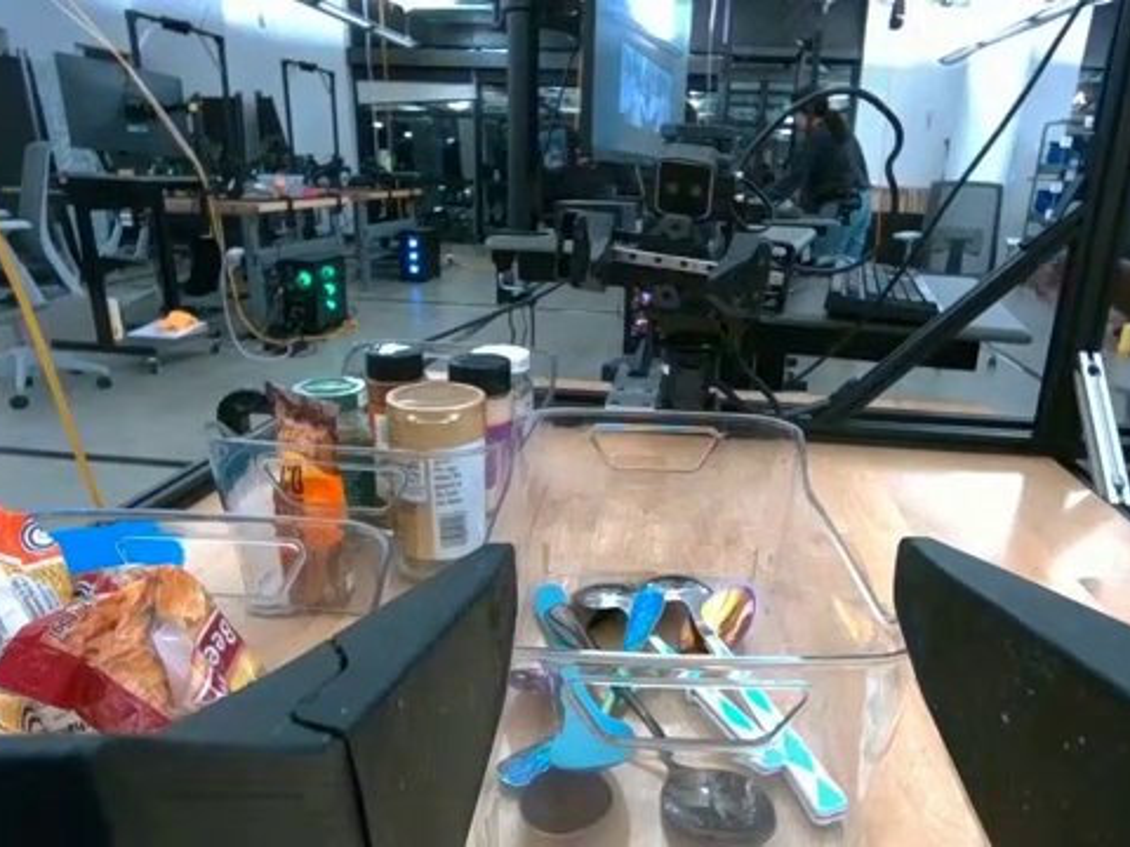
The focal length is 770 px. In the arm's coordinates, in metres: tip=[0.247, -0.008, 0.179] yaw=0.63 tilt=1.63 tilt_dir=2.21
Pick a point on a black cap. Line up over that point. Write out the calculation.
Black cap: pixel (479, 368)
Going straight down, the gripper lands: below the picture
Offset right in the picture ≈ -0.114 m
Offset up in the picture ≈ 0.419 m
Picture right, in the arm's axes = (cos(yaw), sin(yaw)) = (cos(0.63), sin(0.63)) = (0.808, 0.589)
Picture up, in the arm's axes = (-sin(yaw), cos(yaw)) = (-0.589, 0.808)
Move = offset right · picture right + offset up · picture up = -0.114 · (0.808, 0.589) + 0.419 · (-0.589, 0.808) = (-0.339, 0.271) m
Target = tip + move = (0.247, -0.008) + (-0.339, 0.271) = (-0.092, 0.263) m
Length of the move = √((-0.339)² + 0.271²) = 0.434 m
Lined up already (within 0.02 m)? 0.434 ≥ 0.02, so no
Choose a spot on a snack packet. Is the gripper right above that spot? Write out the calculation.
Snack packet: pixel (135, 657)
Going straight down, the gripper lands: below the picture
Offset right in the picture ≈ -0.153 m
Offset up in the picture ≈ 0.094 m
Picture right, in the arm's axes = (cos(yaw), sin(yaw)) = (cos(0.63), sin(0.63)) = (0.808, 0.589)
Picture up, in the arm's axes = (-sin(yaw), cos(yaw)) = (-0.589, 0.808)
Move = offset right · picture right + offset up · picture up = -0.153 · (0.808, 0.589) + 0.094 · (-0.589, 0.808) = (-0.179, -0.014) m
Target = tip + move = (0.247, -0.008) + (-0.179, -0.014) = (0.068, -0.022) m
Length of the move = √((-0.179)² + (-0.014)²) = 0.180 m
Lined up (within 0.02 m)? 0.180 ≥ 0.02, so no
